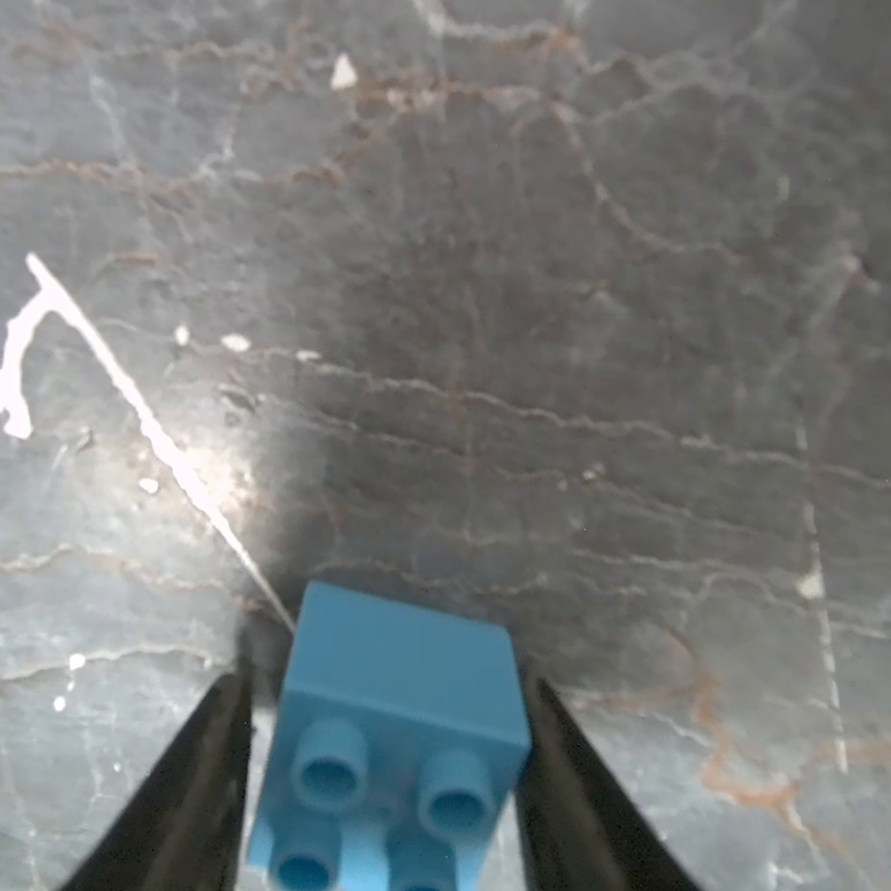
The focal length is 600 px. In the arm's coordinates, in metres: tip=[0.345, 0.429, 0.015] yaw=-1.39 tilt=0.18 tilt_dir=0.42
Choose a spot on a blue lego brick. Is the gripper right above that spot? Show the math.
Blue lego brick: at (398, 715)
Going straight down, the gripper lands at: (390, 703)
Error right in the picture ≈ 0.002 m
Error up in the picture ≈ 0.014 m, ignoring height (the point only appears below the landing spot because of the viewpoint)
Picture right, in the arm's axes = (cos(yaw), sin(yaw)) = (cos(-1.39), sin(-1.39)) = (0.180, -0.984)
Picture up, in the arm's axes = (-sin(yaw), cos(yaw)) = (0.984, 0.180)
Move = error right × picture right + error up × picture up = 0.002 × (0.180, -0.984) + 0.014 × (0.984, 0.180) = (0.014, 0.001) m
Target = tip + move = (0.345, 0.429) + (0.014, 0.001) = (0.359, 0.430) m
Distance to move = √(0.014² + 0.001²) = 0.014 m
Lined up (within 0.02 m)? 0.014 < 0.02, so yes
